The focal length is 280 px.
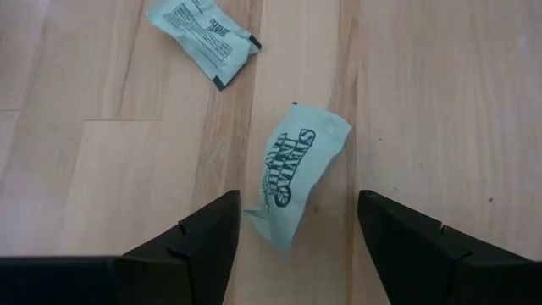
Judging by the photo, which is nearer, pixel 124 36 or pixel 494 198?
pixel 494 198

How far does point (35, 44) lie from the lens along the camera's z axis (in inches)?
6.55

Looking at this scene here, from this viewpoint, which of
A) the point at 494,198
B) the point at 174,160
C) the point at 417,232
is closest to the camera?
the point at 417,232

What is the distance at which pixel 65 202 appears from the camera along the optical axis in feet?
0.461

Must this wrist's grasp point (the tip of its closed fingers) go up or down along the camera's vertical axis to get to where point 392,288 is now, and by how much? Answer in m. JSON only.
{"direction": "down", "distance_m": 0.022}

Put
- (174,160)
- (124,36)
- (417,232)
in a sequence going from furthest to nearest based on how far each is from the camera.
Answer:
(124,36)
(174,160)
(417,232)

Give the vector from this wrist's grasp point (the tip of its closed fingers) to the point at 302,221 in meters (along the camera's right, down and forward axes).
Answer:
(0.002, 0.010, 0.007)

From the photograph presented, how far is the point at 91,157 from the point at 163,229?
57 millimetres

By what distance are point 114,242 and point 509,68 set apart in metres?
0.191

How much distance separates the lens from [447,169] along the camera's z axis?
10.9 cm

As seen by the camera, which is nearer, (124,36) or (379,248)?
(379,248)

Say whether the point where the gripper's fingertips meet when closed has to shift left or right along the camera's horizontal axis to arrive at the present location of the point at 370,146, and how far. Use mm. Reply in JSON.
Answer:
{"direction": "right", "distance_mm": 31}

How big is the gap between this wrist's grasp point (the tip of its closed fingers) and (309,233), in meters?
0.016

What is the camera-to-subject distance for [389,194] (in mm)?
111

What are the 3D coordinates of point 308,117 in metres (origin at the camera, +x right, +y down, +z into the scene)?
(0.016, -0.016, 0.116)

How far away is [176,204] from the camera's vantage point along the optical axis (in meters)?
0.129

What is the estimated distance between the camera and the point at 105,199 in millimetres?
137

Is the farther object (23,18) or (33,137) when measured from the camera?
(23,18)

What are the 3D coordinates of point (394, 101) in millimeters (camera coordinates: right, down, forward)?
(53, -23, 118)

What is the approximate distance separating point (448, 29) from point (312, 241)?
110 mm

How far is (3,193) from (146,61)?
0.107m

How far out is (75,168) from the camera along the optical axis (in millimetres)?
143

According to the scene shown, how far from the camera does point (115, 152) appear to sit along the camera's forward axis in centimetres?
14.1

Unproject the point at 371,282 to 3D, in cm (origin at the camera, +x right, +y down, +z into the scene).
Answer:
(3.9, 5.0, 10.6)

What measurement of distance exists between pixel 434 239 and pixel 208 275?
0.186 ft

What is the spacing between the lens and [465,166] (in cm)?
10.8

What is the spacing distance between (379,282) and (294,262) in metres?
0.034
